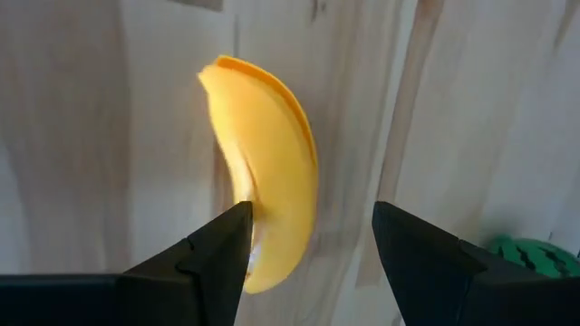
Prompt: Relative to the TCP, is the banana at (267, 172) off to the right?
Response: No.

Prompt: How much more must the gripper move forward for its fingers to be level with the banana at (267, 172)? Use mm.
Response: 6 mm.

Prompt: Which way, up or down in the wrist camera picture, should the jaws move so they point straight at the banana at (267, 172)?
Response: Up.

